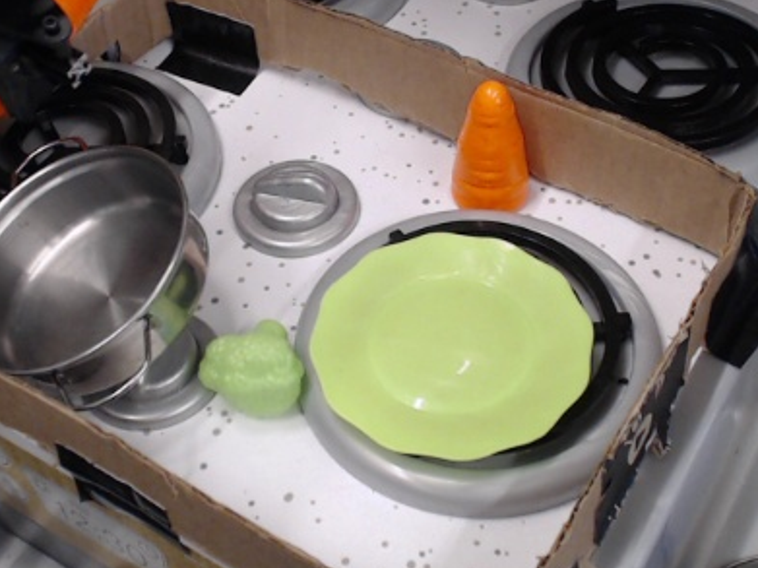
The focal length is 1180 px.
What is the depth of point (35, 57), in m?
0.41
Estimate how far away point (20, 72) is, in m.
0.41
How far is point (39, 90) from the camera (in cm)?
44.8
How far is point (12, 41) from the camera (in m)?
0.41
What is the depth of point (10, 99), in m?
0.43
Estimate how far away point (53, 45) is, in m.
0.39
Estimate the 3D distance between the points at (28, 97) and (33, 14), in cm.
4.3
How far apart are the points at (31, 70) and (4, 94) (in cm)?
1.8
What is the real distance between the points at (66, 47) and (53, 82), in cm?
5.6
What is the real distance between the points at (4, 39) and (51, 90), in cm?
4.9
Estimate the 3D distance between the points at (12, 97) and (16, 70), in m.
0.02
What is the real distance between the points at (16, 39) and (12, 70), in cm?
1.2
